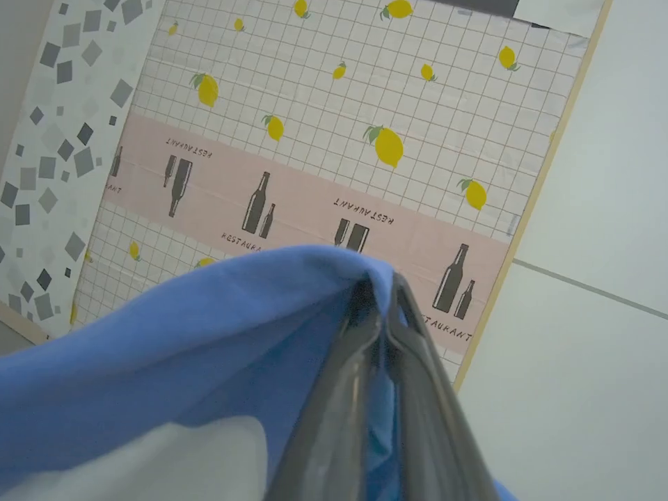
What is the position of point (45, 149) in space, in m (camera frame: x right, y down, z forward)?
(-1.023, -0.358, 1.294)

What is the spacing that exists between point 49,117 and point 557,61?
1.632 m

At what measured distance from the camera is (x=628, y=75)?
847mm

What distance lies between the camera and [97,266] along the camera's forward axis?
48.06 inches

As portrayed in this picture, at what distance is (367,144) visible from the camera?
918 millimetres

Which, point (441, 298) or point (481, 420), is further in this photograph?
point (481, 420)

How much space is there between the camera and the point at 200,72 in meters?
1.080

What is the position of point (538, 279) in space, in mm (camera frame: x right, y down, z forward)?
(588, 84, 927)

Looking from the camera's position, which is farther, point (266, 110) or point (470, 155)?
point (266, 110)

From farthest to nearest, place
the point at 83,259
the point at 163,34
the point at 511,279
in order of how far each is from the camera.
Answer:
the point at 83,259 > the point at 163,34 > the point at 511,279

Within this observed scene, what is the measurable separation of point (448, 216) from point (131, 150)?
1.021 m

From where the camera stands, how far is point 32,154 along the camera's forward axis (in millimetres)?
1317

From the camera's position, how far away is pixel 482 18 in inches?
32.46

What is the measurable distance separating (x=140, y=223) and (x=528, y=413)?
4.343ft

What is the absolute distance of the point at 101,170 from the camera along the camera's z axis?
3.969 ft

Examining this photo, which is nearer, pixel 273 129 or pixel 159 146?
pixel 273 129

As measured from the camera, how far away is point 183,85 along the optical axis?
1098 mm

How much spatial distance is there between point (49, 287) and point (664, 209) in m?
1.977

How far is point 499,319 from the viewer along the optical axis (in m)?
0.958

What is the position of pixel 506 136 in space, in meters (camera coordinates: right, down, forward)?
(0.427, -0.284, 0.806)

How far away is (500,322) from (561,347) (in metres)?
0.179

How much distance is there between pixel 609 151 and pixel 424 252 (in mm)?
601

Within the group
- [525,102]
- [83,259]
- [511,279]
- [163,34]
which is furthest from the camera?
[83,259]
